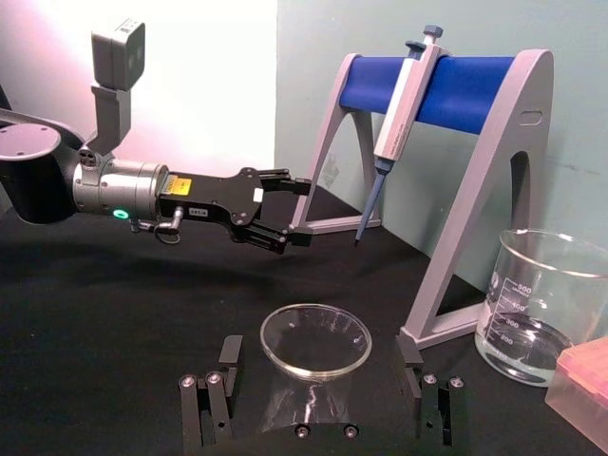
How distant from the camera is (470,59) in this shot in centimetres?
34.9

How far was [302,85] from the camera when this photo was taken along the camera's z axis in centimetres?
89.1

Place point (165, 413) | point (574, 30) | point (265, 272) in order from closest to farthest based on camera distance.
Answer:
point (165, 413)
point (574, 30)
point (265, 272)

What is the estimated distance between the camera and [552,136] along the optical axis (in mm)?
376

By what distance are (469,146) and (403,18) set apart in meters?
0.229

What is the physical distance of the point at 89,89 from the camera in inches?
35.62

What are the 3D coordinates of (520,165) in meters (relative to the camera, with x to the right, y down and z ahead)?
(0.200, -0.057, 0.340)

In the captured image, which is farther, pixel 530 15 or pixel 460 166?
pixel 460 166

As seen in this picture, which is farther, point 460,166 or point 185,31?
point 185,31

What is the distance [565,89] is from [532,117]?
0.090 m

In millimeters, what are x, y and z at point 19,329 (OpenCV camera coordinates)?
(-272, 97, 357)

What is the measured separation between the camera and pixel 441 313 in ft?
1.388

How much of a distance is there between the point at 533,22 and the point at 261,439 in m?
0.459

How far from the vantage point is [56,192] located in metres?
0.343

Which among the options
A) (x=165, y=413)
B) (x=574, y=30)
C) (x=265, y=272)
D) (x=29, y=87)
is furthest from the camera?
(x=29, y=87)

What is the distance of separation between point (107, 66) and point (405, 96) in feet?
0.890

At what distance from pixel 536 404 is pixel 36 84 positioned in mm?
1101

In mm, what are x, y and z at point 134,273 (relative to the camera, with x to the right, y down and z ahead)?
(-209, 56, 465)

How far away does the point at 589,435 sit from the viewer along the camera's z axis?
28.1 centimetres

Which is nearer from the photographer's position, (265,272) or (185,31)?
(265,272)

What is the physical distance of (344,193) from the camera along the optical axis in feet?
2.566

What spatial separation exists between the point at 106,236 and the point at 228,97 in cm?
59.7

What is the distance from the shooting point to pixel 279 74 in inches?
39.55
